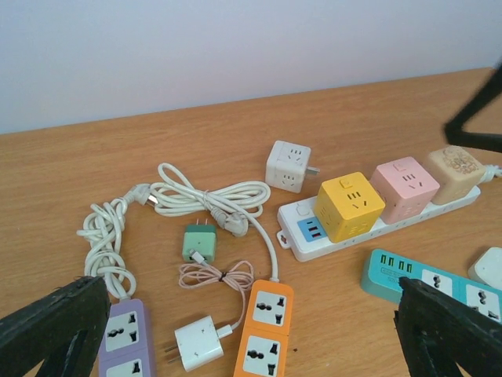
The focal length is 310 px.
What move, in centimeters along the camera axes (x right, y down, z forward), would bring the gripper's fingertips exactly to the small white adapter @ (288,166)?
(5.7, -6.2, 35.1)
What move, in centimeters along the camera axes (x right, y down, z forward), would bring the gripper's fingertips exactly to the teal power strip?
(16.6, 6.5, 27.8)
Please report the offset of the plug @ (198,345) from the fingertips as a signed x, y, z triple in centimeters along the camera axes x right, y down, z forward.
(-5.4, 13.4, 22.5)
